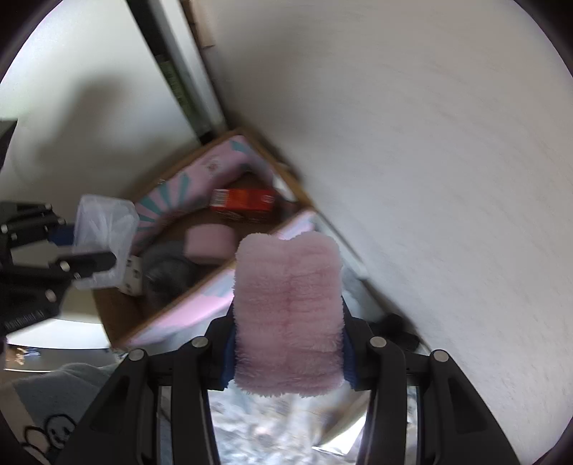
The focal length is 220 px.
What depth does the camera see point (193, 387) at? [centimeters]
5.2
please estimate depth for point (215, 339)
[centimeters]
7.8
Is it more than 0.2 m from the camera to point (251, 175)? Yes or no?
Yes
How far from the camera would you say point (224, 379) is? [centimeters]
6.4
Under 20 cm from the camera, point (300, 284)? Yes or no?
Yes
